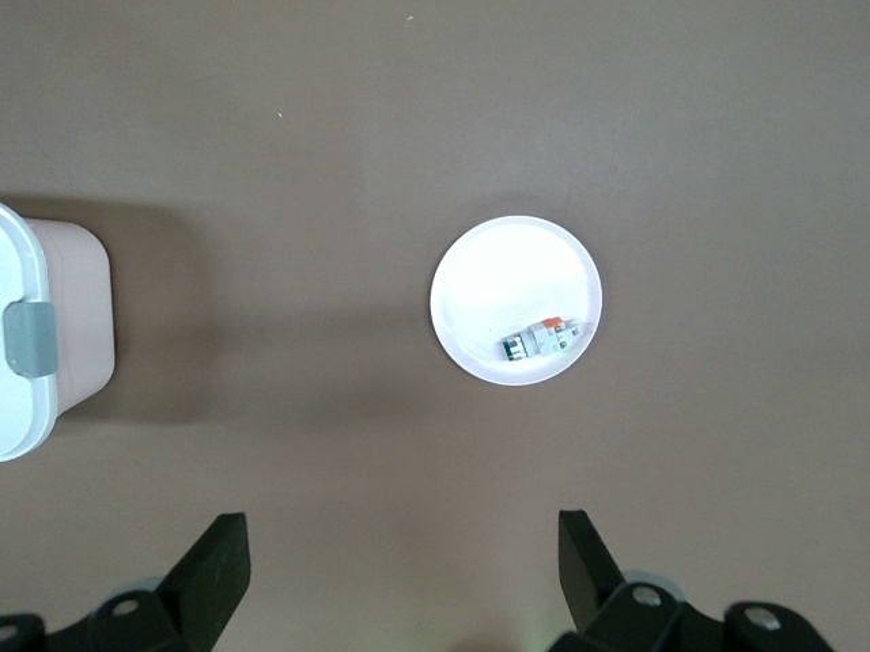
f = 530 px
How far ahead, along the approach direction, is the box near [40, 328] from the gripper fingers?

Roughly 28.6 centimeters ahead of the tips.

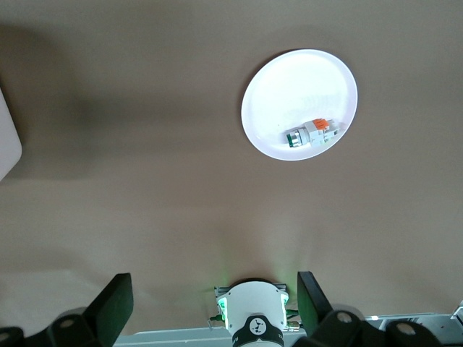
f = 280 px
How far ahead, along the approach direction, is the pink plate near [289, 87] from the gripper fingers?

Roughly 29.5 centimeters ahead of the tips.

